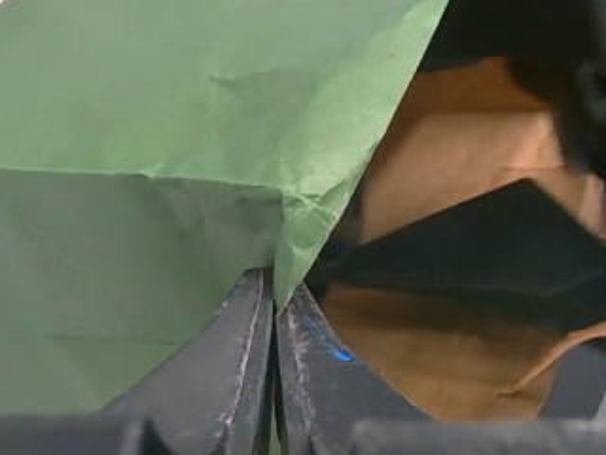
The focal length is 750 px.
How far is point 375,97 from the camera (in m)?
0.14

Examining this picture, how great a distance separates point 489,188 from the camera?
0.24 m

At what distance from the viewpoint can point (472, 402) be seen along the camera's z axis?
0.23m

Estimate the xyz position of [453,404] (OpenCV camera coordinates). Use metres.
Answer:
(0.045, 0.053, 0.227)

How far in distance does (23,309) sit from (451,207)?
13.6 centimetres

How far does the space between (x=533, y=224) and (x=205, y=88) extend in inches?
4.63

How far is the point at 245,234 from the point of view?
0.435ft

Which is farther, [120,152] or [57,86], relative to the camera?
[57,86]

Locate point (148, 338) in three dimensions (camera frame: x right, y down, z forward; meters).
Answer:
(-0.035, 0.025, 0.168)

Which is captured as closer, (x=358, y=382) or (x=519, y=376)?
(x=358, y=382)

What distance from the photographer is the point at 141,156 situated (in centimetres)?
14.7

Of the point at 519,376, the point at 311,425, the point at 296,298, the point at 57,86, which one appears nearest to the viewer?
the point at 311,425

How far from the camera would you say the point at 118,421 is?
0.111 feet

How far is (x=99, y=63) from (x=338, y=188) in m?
0.10

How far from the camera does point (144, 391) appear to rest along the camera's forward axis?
0.09 m

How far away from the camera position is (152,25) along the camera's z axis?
201 millimetres

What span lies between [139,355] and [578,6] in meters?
0.12

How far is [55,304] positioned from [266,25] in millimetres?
85

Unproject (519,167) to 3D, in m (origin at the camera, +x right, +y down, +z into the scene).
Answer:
(0.070, -0.019, 0.241)

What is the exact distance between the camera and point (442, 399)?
9.07 inches

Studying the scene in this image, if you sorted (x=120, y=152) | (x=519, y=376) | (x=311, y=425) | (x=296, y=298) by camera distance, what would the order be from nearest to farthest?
(x=311, y=425) → (x=296, y=298) → (x=120, y=152) → (x=519, y=376)

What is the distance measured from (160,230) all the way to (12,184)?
4.4 centimetres

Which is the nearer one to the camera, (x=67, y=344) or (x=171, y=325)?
(x=171, y=325)
